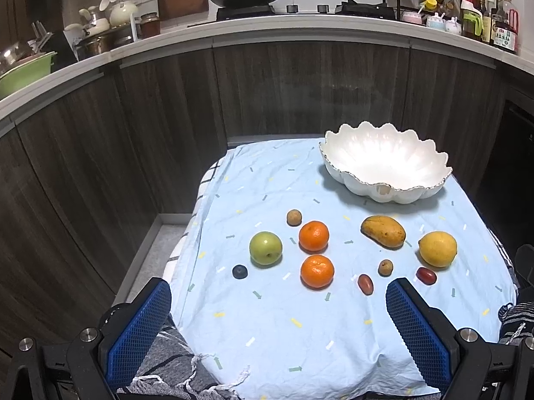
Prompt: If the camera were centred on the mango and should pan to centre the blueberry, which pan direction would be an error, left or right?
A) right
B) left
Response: A

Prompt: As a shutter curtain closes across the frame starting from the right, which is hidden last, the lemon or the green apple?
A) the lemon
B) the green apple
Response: B

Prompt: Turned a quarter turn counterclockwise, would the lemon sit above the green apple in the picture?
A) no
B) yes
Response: B

